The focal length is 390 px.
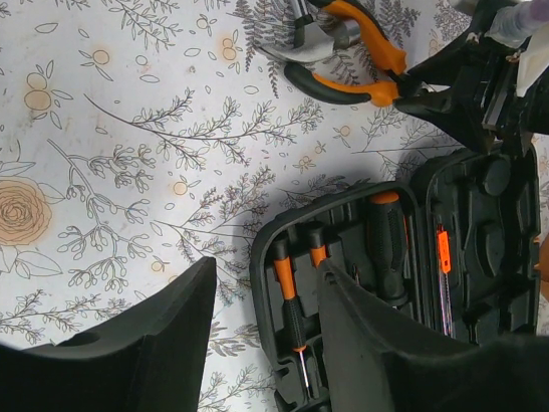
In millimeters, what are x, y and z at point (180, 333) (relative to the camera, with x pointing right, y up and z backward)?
(-23, -30, -93)

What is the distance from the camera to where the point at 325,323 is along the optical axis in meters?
0.13

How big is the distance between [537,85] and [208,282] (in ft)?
0.65

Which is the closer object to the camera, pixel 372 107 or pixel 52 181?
pixel 52 181

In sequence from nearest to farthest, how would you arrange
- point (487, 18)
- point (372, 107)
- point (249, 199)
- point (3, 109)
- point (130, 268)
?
point (487, 18) → point (3, 109) → point (130, 268) → point (249, 199) → point (372, 107)

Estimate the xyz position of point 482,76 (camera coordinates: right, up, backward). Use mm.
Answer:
(106, 66, -199)

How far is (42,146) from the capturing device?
219mm

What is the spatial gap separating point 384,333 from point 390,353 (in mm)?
16

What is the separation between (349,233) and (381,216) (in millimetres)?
27

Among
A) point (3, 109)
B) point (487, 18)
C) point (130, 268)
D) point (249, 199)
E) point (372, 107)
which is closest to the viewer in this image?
point (487, 18)

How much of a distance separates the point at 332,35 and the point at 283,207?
0.413 ft

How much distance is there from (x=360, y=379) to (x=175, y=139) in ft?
0.67

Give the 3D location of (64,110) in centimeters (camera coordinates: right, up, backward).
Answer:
(-11.9, 5.5, -22.1)

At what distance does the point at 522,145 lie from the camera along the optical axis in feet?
0.75

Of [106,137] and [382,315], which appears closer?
[382,315]

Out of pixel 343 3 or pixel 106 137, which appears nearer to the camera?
pixel 106 137

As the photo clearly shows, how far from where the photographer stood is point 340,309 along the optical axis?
9.9cm

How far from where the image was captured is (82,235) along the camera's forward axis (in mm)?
237

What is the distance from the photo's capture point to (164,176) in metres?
0.25

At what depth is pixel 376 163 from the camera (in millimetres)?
324

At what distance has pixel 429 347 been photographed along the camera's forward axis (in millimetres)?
65

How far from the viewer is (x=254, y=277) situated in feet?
0.89

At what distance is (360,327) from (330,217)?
0.22 meters
